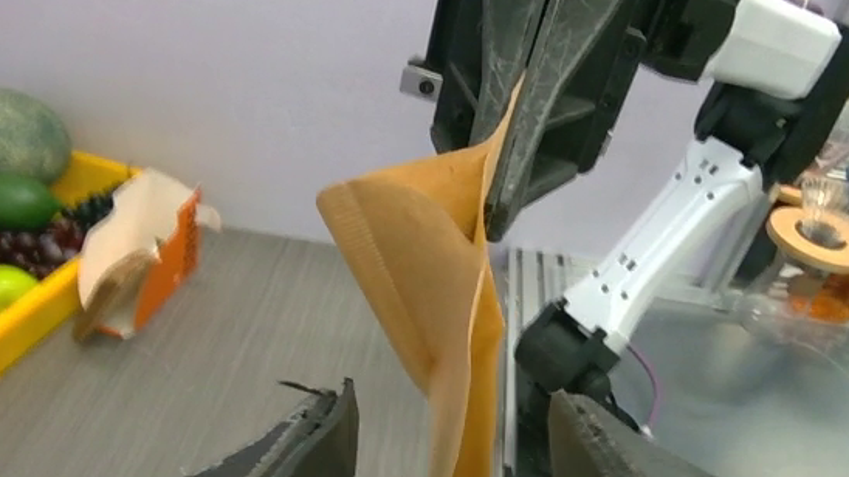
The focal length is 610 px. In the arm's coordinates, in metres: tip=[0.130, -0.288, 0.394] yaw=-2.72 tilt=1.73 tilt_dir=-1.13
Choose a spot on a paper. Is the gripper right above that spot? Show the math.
Paper: pixel (408, 229)
Going straight down, the gripper lands at: (452, 404)
Offset right in the image ≈ -0.014 m
Offset up in the image ≈ 0.004 m
Image right, in the arm's axes = (cos(yaw), sin(yaw)) = (cos(-2.72), sin(-2.72)) = (-0.912, -0.409)
Image up, in the arm's axes = (-sin(yaw), cos(yaw)) = (0.409, -0.912)
Move = offset right * image right + offset up * image up = -0.014 * (-0.912, -0.409) + 0.004 * (0.409, -0.912) = (0.014, 0.002) m
New position = tip + move = (0.130, -0.288) + (0.014, 0.002) = (0.144, -0.286) m
Distance to move = sqrt(0.014^2 + 0.002^2) = 0.014 m
Lined up (within 0.02 m)? 0.014 < 0.02, so yes
